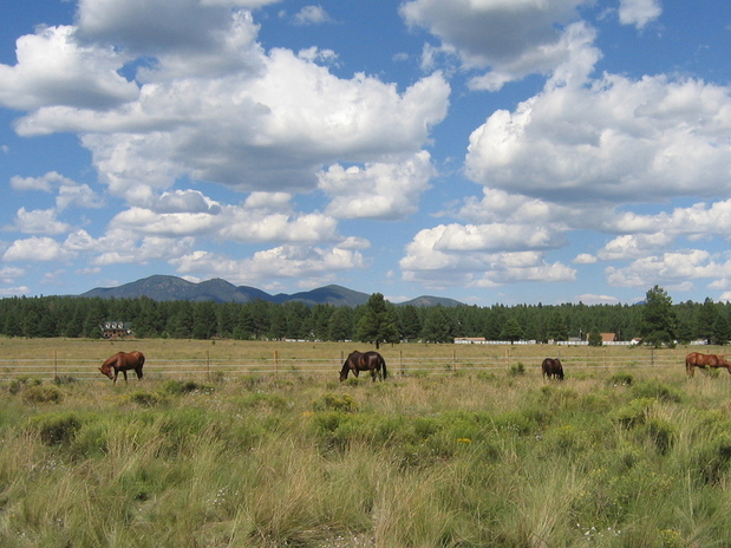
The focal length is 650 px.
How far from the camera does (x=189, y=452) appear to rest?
8693mm

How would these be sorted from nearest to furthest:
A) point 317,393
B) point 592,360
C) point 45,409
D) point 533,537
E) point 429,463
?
1. point 533,537
2. point 429,463
3. point 45,409
4. point 317,393
5. point 592,360

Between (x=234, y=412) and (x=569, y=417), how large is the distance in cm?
634

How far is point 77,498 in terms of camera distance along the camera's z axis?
6184mm

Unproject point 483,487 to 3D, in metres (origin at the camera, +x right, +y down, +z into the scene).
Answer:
(1.27, 2.28, 6.91)

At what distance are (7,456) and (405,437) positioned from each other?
508 cm

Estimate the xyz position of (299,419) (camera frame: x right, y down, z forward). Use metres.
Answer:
(-1.14, 2.53, 11.32)

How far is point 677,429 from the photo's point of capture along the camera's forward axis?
904 centimetres

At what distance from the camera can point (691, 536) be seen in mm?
5416

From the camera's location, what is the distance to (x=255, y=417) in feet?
37.6

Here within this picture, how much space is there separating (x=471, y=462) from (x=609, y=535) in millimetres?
2484

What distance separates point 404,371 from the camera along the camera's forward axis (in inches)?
1276

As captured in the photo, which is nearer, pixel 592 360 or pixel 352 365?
pixel 352 365

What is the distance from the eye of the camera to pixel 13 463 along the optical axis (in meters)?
7.60

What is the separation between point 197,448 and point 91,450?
157cm

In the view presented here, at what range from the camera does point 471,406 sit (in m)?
13.4

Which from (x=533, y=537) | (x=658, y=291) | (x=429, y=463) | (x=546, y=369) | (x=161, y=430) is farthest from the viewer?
(x=658, y=291)

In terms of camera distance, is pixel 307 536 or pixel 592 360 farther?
pixel 592 360

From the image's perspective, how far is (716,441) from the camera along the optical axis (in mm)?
7946

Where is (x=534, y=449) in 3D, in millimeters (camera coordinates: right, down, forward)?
(2243, 2333, 8551)

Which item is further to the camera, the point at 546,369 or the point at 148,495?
the point at 546,369

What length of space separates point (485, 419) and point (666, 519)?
4.98 metres

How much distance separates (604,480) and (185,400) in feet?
38.7
